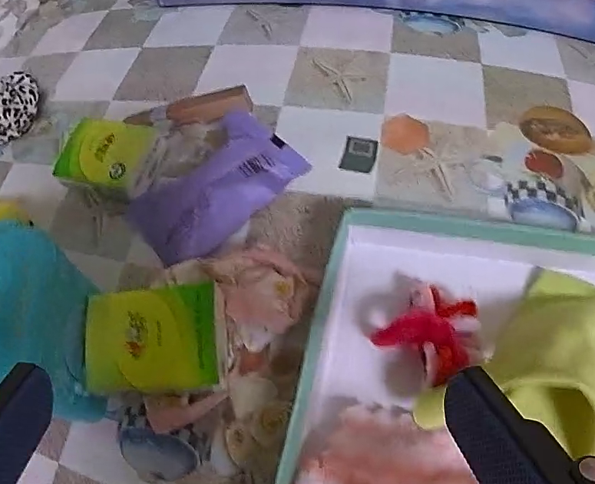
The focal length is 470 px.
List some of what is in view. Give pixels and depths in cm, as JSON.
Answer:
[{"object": "tray", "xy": [317, 340], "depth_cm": 20.6}]

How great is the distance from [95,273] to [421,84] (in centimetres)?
24.3

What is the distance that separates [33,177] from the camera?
30.5cm

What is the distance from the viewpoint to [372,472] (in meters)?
0.184

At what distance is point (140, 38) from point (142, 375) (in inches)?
11.72

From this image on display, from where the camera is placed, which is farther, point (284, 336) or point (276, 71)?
point (276, 71)

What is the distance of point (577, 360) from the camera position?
6.51 inches

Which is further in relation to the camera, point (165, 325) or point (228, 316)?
point (228, 316)

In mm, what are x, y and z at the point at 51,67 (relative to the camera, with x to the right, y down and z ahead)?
(-220, -158, 364)

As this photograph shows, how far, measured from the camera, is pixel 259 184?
0.252 meters

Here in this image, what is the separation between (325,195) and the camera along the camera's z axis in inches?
10.61

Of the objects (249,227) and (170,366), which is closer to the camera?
(170,366)

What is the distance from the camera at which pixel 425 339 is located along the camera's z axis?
0.202 meters

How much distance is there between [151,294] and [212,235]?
0.059 m

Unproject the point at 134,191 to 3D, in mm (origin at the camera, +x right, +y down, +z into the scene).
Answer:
(-97, -30, 269)

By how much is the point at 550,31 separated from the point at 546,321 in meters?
0.246

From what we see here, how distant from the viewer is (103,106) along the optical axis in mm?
327

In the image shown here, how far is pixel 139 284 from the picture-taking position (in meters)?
0.257
